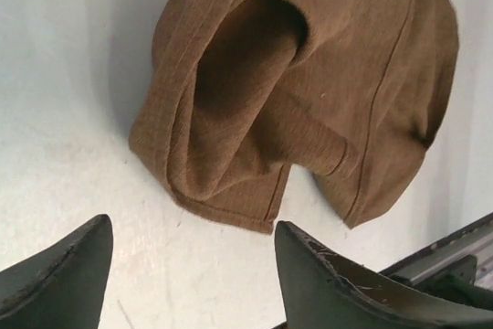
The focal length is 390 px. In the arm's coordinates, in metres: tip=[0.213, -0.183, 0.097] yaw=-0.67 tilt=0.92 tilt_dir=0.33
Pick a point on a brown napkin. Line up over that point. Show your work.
Brown napkin: pixel (306, 47)
Going straight down, the gripper lands at: (101, 194)
Error right in the picture ≈ 0.100 m
Error up in the picture ≈ 0.080 m
Picture right, in the arm's axes = (cos(yaw), sin(yaw)) = (cos(-0.67), sin(-0.67)) = (0.784, -0.621)
Picture up, in the arm's axes = (-sin(yaw), cos(yaw)) = (0.621, 0.784)
Move = error right · picture right + error up · picture up = 0.100 · (0.784, -0.621) + 0.080 · (0.621, 0.784) = (0.128, 0.001) m
New position = tip + move = (0.213, -0.183) + (0.128, 0.001) = (0.341, -0.182) m
Distance to move = √(0.128² + 0.001²) = 0.128 m
Lined up to begin with (within 0.02 m)? 0.128 ≥ 0.02, so no
